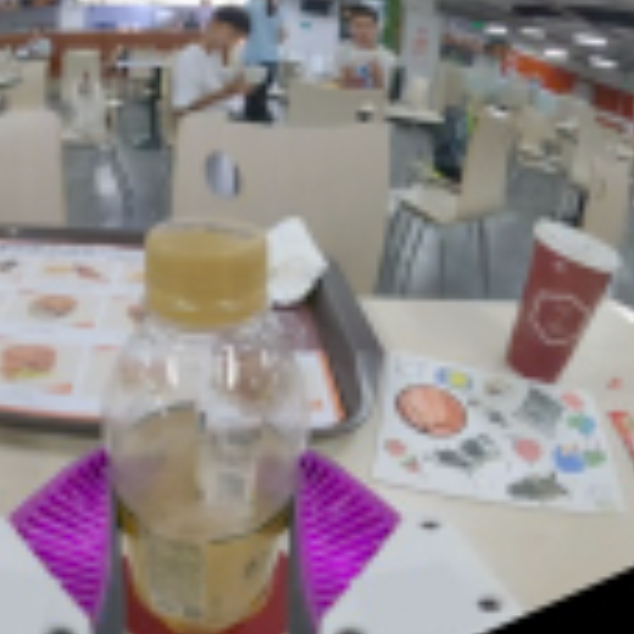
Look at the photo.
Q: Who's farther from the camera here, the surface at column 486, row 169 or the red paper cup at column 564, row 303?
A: The surface at column 486, row 169 is further.
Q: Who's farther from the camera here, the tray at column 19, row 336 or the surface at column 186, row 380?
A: The tray at column 19, row 336 is further.
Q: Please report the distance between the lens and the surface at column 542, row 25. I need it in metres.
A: Somewhere near 6.45 m.
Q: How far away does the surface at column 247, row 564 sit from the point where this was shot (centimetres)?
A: Estimated at 13 cm.
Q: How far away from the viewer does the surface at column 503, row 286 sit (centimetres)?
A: The depth is 248 cm.
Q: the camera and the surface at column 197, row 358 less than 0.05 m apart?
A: no
